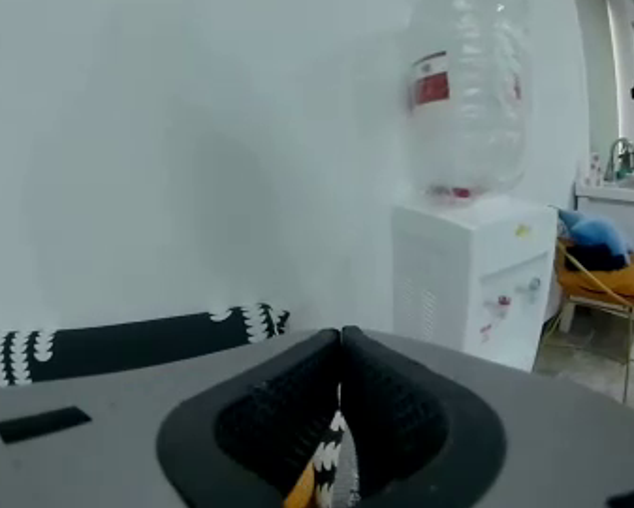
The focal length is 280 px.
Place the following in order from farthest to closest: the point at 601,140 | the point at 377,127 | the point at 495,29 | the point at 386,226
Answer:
the point at 601,140 > the point at 386,226 > the point at 377,127 > the point at 495,29

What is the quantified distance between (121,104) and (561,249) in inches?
51.99

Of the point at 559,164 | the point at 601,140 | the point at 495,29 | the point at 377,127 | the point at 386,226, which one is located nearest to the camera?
the point at 495,29

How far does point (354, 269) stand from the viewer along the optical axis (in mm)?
739

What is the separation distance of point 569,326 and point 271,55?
1.93 meters

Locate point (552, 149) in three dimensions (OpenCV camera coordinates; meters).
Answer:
(1.020, -0.407, 0.941)

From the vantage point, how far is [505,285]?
54.3 centimetres

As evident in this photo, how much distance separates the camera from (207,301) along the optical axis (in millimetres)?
632

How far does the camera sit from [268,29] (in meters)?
0.49

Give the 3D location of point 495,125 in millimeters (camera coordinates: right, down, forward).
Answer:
(376, -257, 486)

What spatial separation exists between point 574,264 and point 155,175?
1.21 m

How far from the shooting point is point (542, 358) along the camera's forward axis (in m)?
1.20

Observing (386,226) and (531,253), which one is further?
(386,226)

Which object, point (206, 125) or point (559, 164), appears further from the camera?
point (559, 164)

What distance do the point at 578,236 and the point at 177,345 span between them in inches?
53.23

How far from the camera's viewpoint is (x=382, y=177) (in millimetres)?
690

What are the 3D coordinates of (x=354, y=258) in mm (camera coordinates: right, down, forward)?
(95, 14, 730)

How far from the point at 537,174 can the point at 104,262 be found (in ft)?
4.68

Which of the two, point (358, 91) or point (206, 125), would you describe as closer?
point (206, 125)

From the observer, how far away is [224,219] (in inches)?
23.42

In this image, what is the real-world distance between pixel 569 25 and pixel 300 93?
155.1 cm

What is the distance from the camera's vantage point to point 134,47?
427 millimetres

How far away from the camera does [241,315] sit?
625 mm
